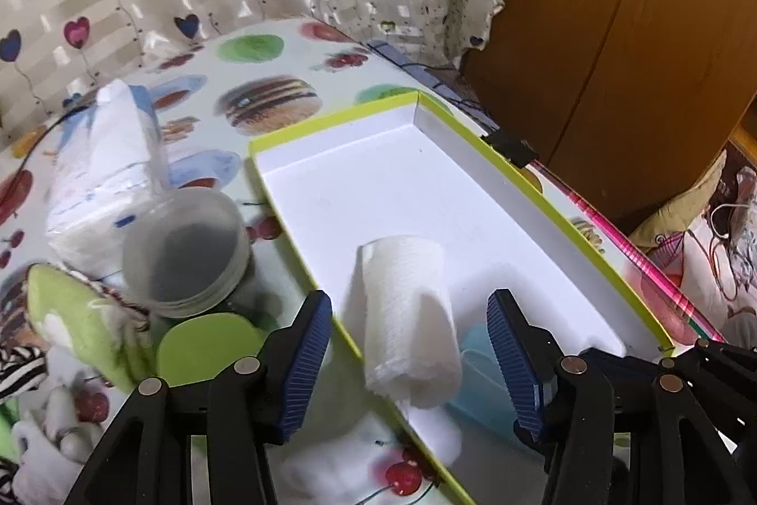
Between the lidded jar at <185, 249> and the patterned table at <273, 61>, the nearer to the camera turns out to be the lidded jar.
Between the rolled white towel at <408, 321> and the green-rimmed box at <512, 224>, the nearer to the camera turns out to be the rolled white towel.
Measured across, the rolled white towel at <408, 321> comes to 4.0 cm.
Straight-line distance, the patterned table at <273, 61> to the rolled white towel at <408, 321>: 34.7 cm.
